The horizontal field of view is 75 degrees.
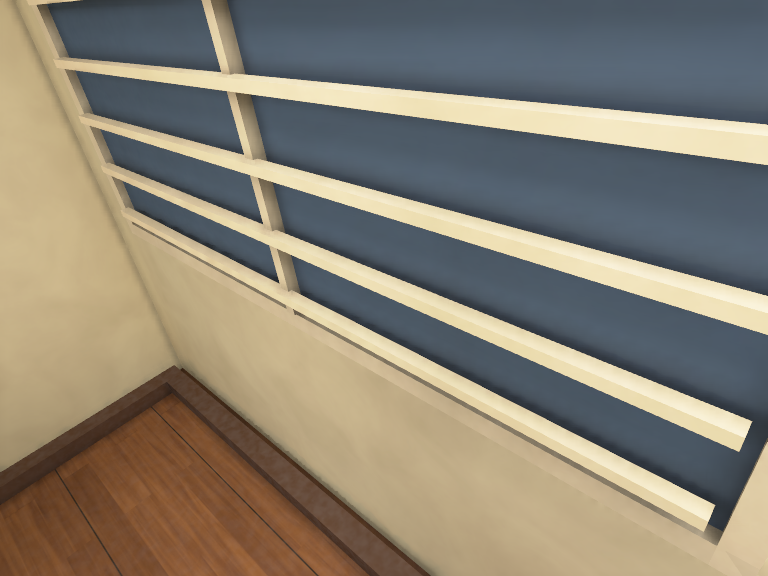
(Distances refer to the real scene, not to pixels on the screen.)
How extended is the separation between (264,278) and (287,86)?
581mm

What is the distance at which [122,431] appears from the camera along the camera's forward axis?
2.703m

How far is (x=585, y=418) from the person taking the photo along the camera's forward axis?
78.9cm

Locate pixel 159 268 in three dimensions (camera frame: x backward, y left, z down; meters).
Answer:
(-2.400, 1.073, -0.093)

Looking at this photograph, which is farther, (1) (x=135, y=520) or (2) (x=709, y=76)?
(1) (x=135, y=520)

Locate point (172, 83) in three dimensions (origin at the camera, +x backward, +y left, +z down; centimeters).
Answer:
(-107.1, 45.1, -43.6)

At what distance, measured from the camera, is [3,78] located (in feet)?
6.665

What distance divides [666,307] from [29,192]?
2.537 meters

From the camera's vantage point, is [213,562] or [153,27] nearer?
[153,27]

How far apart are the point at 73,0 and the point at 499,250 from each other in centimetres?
123.0

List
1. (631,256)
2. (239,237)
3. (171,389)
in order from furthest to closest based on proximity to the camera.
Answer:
(171,389), (239,237), (631,256)

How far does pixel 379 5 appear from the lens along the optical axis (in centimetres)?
67.9

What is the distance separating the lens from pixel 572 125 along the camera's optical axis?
0.524 meters

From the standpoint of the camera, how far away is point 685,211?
0.539 m

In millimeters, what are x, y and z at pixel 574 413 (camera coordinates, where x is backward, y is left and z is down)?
(-800, -304, 200)

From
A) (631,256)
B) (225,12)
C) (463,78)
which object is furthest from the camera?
(225,12)

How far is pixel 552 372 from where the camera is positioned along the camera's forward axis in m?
0.790

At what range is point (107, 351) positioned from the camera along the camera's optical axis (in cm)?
270.4

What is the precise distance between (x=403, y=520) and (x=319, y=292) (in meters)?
1.081

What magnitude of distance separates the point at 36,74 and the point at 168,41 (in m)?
1.451

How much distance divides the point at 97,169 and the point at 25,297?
68.6 centimetres

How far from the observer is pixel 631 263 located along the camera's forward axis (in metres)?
0.577
